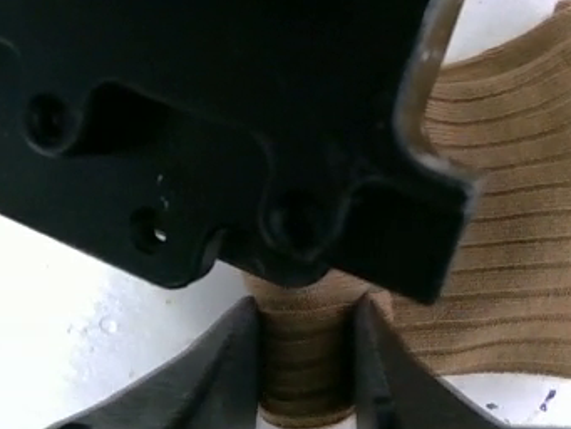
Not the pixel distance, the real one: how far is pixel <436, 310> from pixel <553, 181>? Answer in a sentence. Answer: The distance is about 1.6 inches.
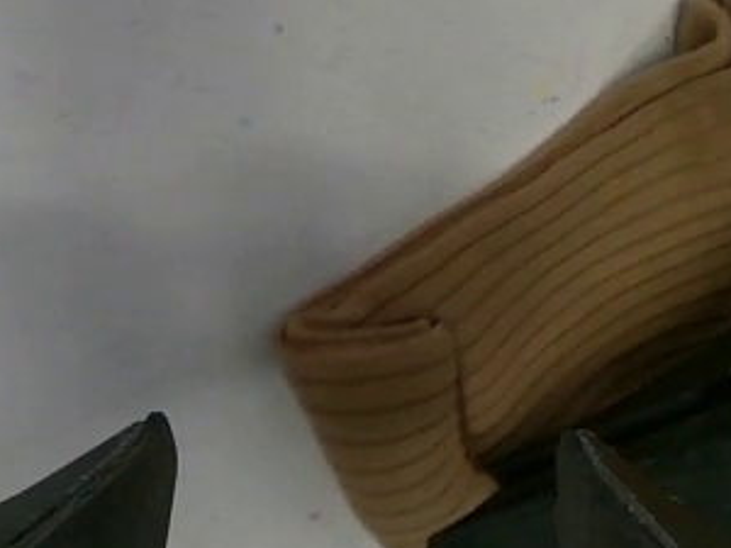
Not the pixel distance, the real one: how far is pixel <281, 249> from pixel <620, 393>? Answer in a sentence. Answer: The distance is about 3.9 inches.
